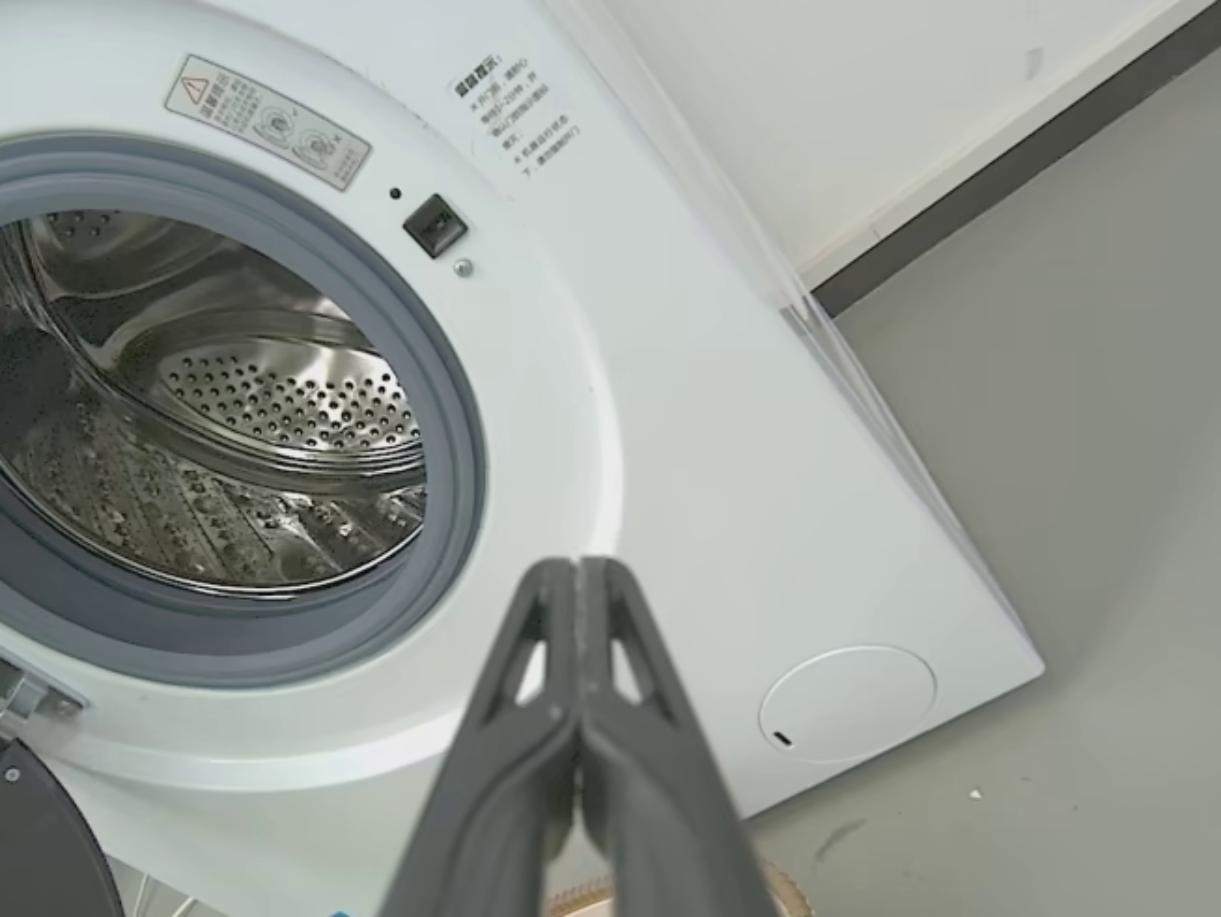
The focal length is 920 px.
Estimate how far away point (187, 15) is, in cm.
36.5
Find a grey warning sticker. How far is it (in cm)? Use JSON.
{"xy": [217, 98], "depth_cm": 38.9}
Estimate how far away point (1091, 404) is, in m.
0.739
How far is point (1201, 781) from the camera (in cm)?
51.7
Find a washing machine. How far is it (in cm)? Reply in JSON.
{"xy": [75, 279], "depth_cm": 83.4}
